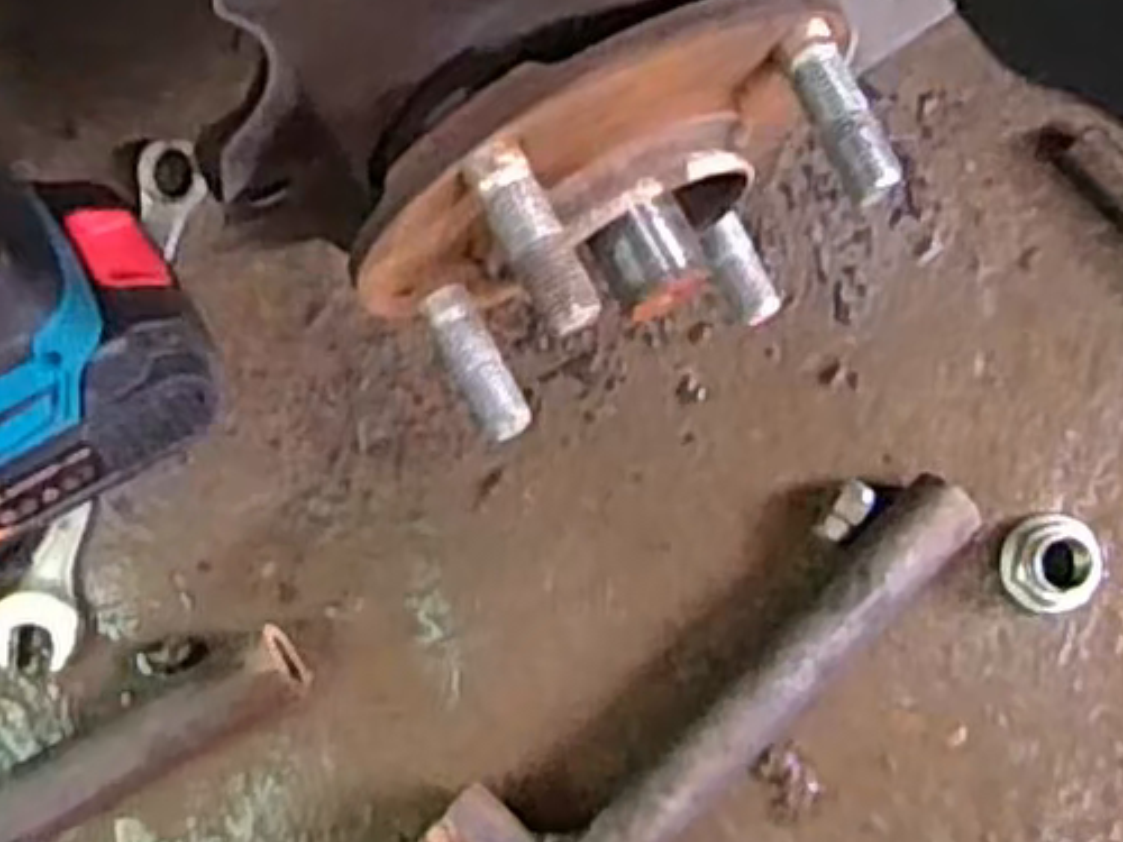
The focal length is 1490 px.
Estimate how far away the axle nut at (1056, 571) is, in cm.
62.4
